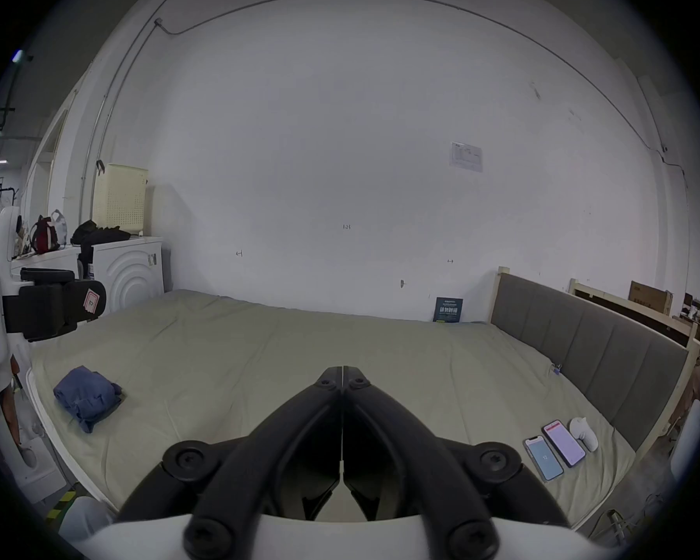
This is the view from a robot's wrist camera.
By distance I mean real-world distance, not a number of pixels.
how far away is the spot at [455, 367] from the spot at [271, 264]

Approximately 42.3 in.

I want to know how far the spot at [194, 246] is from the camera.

I'd estimate 48.8 in.

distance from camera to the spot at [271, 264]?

Roughly 48.7 in.

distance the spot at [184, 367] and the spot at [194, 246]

40.6 in or so.

